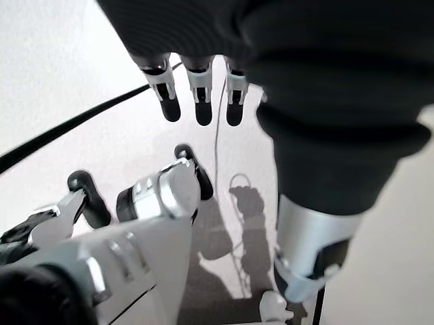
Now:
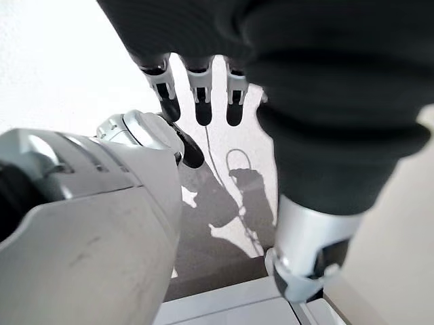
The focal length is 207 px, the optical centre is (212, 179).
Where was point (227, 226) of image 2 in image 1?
[220, 260]
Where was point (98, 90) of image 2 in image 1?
[127, 116]
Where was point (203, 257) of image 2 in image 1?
[192, 289]
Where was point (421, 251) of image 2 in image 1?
out of view
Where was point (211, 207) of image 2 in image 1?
[209, 239]
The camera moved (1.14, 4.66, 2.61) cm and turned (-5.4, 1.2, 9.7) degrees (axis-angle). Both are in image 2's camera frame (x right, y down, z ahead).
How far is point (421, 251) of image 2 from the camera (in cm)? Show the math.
Match in image 1: out of view, so can't triangulate
Estimated depth ≈ 46.4 cm
